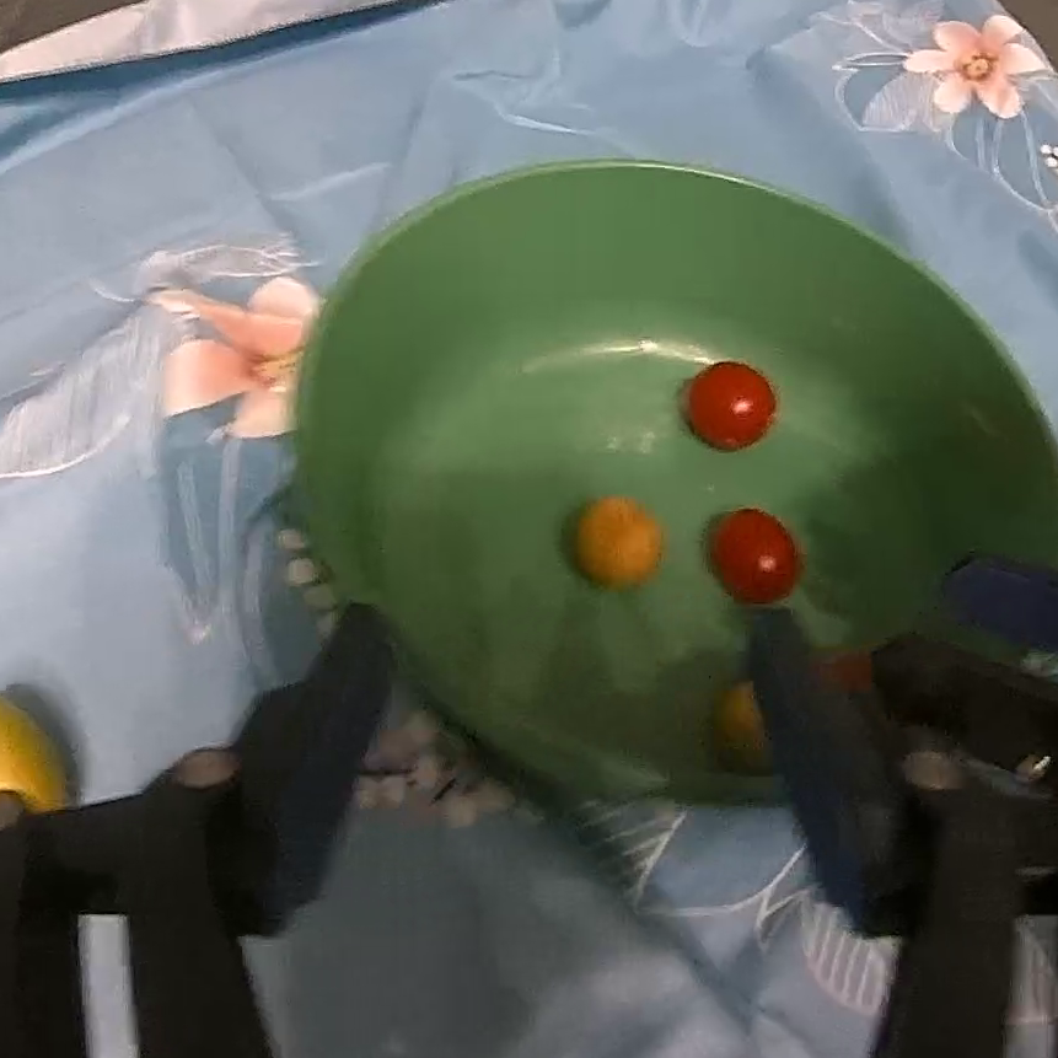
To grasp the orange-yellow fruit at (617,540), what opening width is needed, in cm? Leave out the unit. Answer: 2.9
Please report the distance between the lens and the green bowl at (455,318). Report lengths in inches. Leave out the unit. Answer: 9.4
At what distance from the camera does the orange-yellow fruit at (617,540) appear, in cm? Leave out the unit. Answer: 22.1
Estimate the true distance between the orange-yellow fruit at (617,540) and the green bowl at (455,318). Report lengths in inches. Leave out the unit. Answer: 3.4
